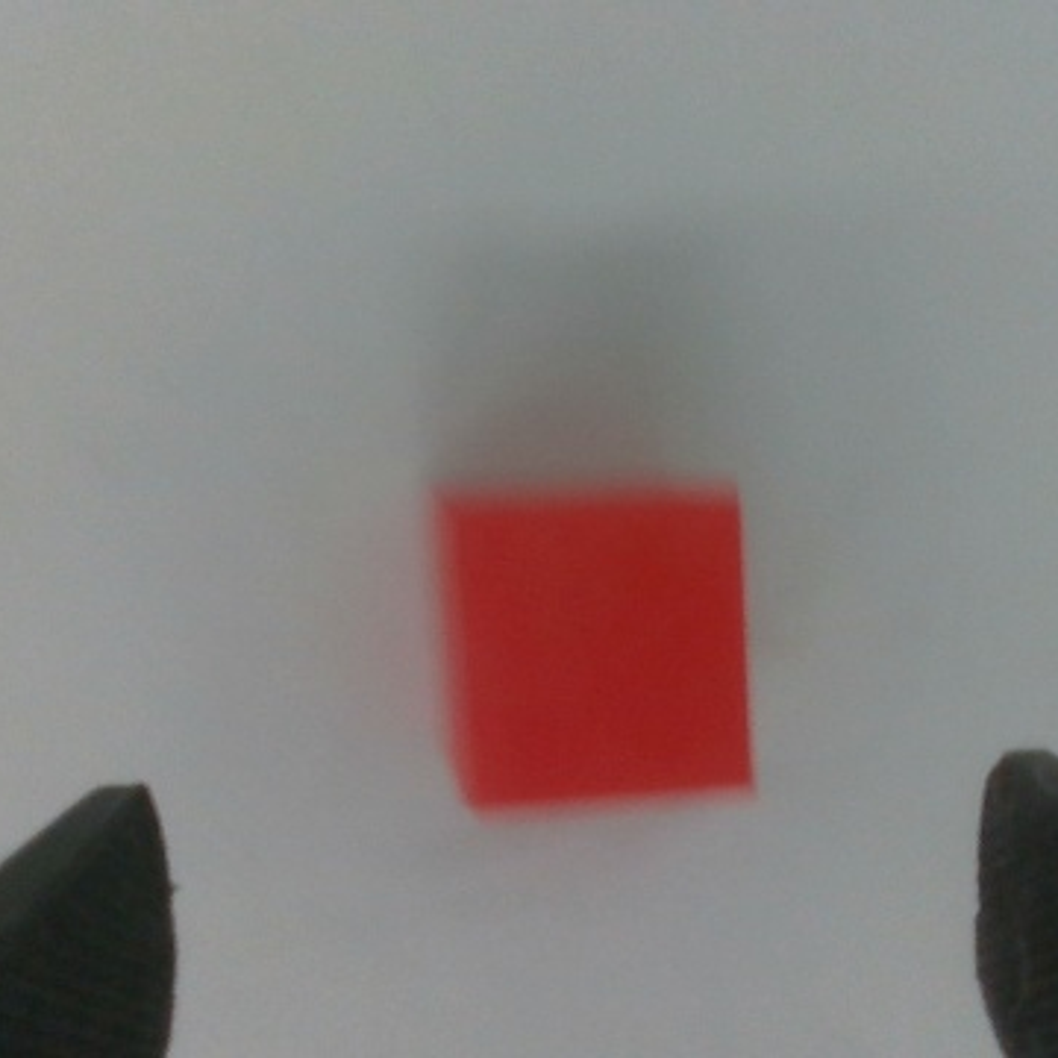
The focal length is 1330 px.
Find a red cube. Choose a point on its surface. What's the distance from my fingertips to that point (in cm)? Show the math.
Where the fingertips would meet: pixel (605, 855), depth ≈ 11.9 cm
Red cube: pixel (592, 574), depth ≈ 21.2 cm
Ahead = object depth - fingertip depth = 21.2 - 11.9 = 9.3 cm
Right of the fingertips ≈ 0.1 cm
Down from the fingertips ≈ -2.2 cm
Distance = sqrt(ahead^2 + right^2 + down^2) = sqrt(9.3^2 + 0.1^2 + (-2.2)^2) = 9.6 cm
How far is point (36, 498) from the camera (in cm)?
25.4
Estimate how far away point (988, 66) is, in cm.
28.1
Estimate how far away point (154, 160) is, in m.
0.26
